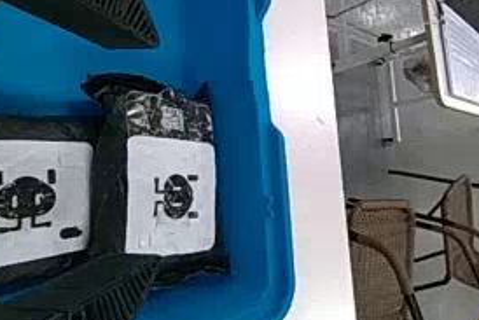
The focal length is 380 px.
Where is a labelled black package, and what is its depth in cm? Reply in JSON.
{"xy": [35, 151], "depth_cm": 17.9}
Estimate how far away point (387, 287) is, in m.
1.228
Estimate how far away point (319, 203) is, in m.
0.397
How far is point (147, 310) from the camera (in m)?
0.214
